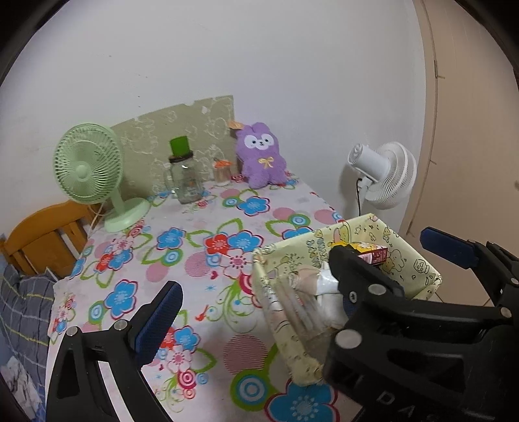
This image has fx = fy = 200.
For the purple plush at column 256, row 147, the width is 5 inches.
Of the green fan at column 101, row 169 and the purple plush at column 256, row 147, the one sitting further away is the purple plush.
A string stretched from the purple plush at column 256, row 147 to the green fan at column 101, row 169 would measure 17 inches.
